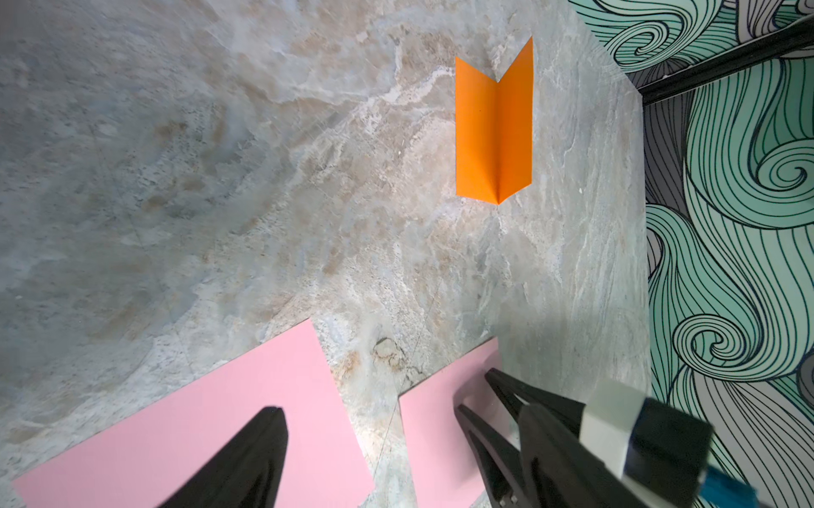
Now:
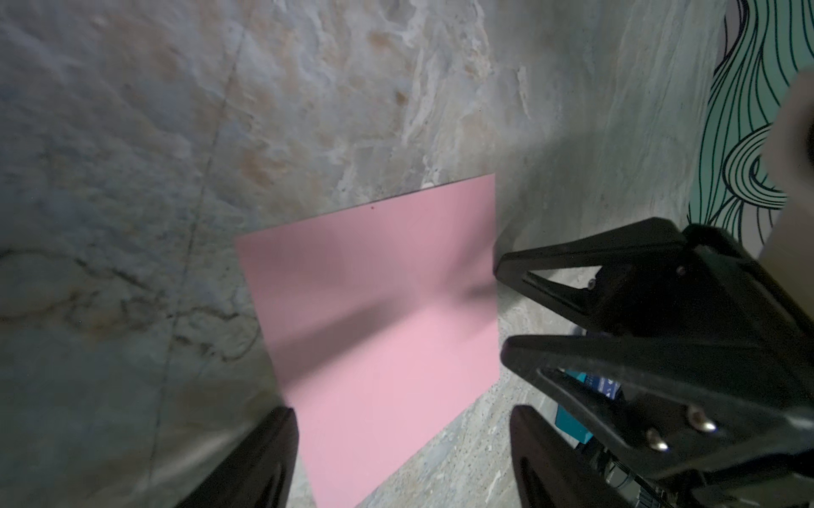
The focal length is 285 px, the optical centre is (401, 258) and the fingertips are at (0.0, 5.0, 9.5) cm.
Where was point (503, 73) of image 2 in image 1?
[517, 285]
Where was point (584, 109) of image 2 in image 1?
[558, 299]
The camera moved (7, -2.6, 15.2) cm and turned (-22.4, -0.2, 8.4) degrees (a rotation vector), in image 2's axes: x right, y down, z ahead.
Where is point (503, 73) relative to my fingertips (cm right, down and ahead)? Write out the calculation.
Same point in image 1: (517, 285)
Lens distortion: small, but non-square pixels can throw off triangulation
Depth ~ 13.5 cm
Right of the camera ~ 4.8 cm
Down from the camera ~ -8.2 cm
Offset = (right, down, depth) - fingertips = (4.8, -8.2, 13.5) - (0.0, 5.0, 9.5) = (4.8, -13.2, 4.0) cm
Would the fingertips close on that exact spot? no
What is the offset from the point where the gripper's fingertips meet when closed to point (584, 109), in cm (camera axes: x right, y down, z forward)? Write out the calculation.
Same point in image 1: (558, 299)
Lens distortion: small, but non-square pixels can throw off triangulation
Depth ~ 18.8 cm
Right of the camera ~ 12.0 cm
Down from the camera ~ -9.2 cm
Offset = (right, down, depth) - fingertips = (12.0, -9.2, 18.8) - (0.0, 5.0, 9.5) = (12.0, -14.2, 9.3) cm
Would the fingertips close on that exact spot? no
